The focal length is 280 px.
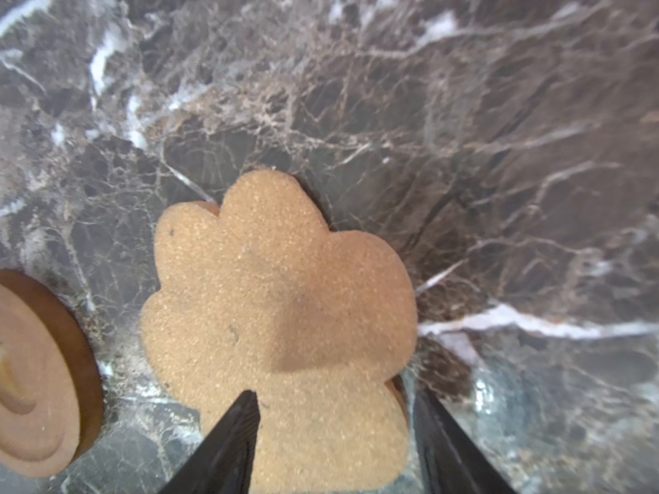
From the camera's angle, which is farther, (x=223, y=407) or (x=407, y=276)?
(x=223, y=407)

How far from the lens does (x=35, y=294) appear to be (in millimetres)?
138

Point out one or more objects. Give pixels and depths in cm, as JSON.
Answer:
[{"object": "paw coaster", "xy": [279, 307], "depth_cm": 10.1}]

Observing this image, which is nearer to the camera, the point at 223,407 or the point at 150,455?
the point at 223,407

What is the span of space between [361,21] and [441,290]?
0.085 meters

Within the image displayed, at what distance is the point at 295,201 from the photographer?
0.308 feet

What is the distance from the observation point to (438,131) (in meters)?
0.086

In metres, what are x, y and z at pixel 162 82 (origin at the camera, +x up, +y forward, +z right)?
(0.059, 0.107, -0.064)

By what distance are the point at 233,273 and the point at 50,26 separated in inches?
4.88

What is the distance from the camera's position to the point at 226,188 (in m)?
0.108

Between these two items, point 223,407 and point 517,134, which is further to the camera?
point 223,407

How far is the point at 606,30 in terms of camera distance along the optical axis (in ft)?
0.235

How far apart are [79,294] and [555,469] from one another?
21.1 centimetres

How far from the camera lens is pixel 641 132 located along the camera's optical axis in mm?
73

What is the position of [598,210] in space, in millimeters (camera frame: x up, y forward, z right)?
(10, 79, 77)

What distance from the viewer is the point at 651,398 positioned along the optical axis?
0.272ft

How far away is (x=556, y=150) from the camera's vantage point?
0.258ft

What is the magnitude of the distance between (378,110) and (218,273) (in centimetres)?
7.9
